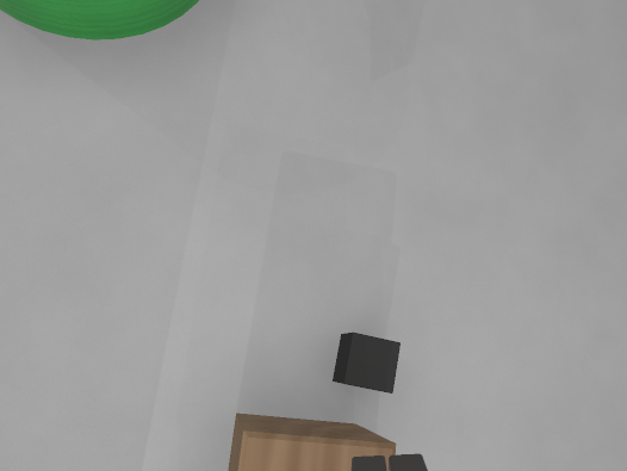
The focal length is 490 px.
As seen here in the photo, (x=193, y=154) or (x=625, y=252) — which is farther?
(x=625, y=252)

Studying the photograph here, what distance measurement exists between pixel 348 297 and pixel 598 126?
0.540 ft

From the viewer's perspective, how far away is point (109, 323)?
0.617 feet

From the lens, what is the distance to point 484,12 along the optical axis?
0.258 m

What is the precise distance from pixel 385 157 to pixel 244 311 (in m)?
0.094

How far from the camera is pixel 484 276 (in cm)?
22.4

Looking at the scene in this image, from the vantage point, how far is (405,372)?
206mm

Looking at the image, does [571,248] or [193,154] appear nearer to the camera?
[193,154]

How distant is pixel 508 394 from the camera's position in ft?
0.700

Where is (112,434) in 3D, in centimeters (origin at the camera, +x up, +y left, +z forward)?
(-7.3, 7.3, 18.0)

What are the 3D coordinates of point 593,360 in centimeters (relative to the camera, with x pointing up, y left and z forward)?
(-5.8, -13.0, 22.5)

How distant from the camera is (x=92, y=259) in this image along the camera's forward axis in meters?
0.192

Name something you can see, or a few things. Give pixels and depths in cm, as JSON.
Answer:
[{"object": "cube", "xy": [366, 361], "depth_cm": 18.5}]

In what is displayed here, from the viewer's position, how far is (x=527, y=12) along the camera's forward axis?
264mm

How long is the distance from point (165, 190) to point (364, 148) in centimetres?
8.9

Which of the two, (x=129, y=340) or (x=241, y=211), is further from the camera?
(x=241, y=211)

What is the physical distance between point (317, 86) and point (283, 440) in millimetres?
154

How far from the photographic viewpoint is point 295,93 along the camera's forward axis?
0.226 meters
